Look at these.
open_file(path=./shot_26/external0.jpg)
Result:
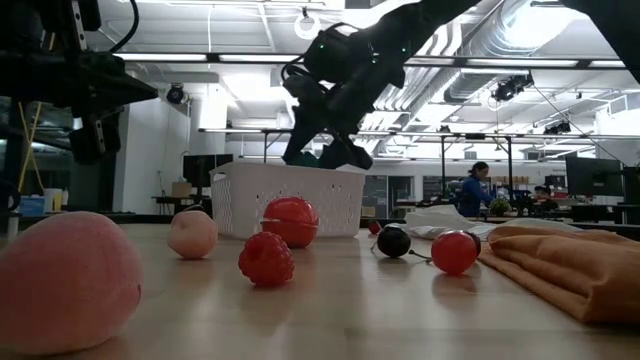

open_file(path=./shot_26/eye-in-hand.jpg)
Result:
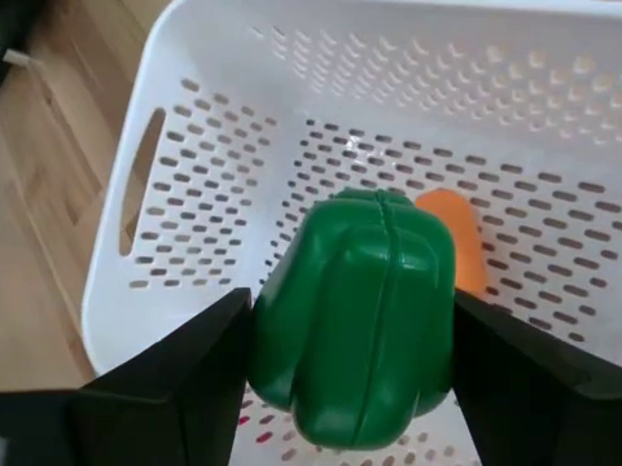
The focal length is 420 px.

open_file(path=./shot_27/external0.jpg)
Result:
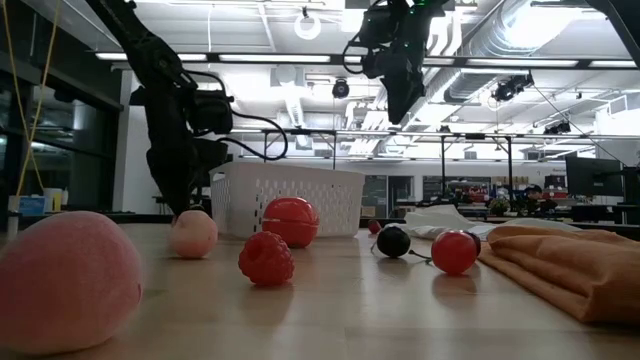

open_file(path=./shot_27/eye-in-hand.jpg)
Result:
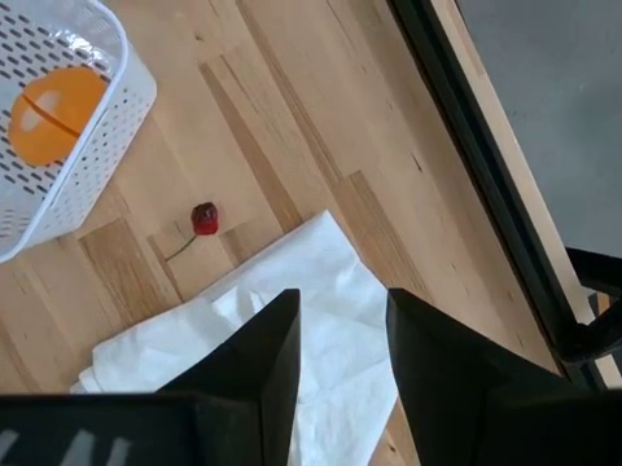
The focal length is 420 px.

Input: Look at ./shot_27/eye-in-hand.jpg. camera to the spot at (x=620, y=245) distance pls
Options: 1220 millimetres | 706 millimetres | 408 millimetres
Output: 1220 millimetres
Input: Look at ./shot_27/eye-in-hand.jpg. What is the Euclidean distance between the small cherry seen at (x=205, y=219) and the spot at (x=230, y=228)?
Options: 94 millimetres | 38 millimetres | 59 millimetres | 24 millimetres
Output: 24 millimetres
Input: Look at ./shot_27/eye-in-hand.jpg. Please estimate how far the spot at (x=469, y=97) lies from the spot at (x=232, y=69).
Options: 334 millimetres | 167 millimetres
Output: 167 millimetres
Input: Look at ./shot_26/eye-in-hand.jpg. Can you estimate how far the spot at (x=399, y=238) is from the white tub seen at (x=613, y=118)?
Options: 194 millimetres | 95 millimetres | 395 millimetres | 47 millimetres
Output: 95 millimetres
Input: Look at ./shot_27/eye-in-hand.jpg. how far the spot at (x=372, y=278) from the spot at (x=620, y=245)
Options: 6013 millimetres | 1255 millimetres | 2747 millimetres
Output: 1255 millimetres
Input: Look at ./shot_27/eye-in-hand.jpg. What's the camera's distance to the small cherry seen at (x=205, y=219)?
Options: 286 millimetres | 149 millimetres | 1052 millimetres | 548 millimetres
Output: 286 millimetres
